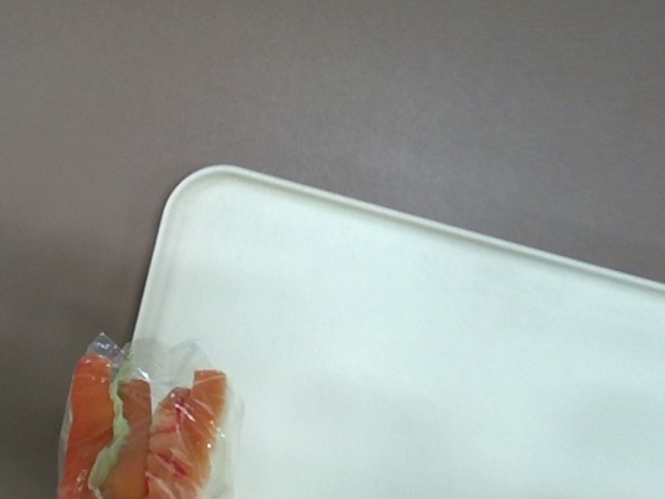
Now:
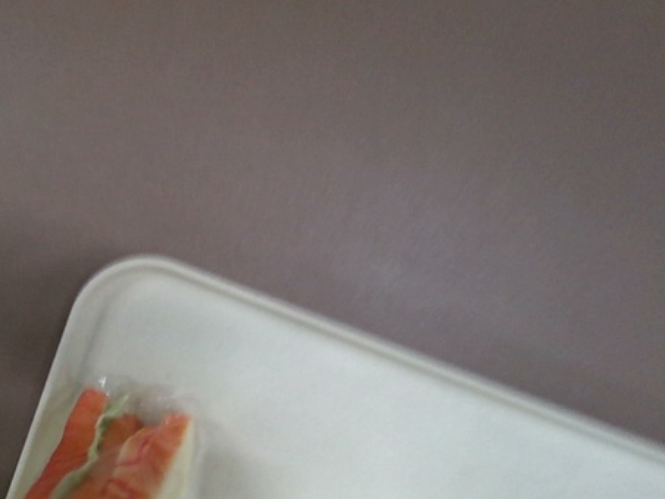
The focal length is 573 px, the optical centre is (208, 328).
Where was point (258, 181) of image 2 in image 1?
[295, 96]
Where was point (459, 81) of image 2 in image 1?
out of view
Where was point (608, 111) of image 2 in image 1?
[575, 3]
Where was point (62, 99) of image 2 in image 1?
[136, 47]
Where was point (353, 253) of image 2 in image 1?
[375, 146]
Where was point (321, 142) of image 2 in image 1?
[343, 58]
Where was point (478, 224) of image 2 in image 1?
[473, 111]
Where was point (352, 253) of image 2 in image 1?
[374, 146]
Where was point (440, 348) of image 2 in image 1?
[449, 213]
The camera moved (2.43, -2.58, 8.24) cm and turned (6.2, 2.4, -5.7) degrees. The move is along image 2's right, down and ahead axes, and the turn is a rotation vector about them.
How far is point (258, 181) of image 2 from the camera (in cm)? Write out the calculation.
Same point in image 1: (295, 96)
Lens distortion: small
Corrected for the turn = (295, 96) rotated by (-6.2, -2.4, 5.7) degrees = (287, 175)
Disparity in x = 287 - 258 = 29 px
Pixels from centre = 287 - 208 = 79 px
Depth = (focal length × move right - pixels from centre × move ahead) / disparity = (573 × 2.43 - 79 × 8.24) / 29 = (1392.39 - 650.96) / 29 = 741.43 / 29 = 25.6 cm
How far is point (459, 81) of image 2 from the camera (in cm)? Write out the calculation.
Same point in image 1: out of view, so can't triangulate
Estimated depth ≈ 24.7 cm
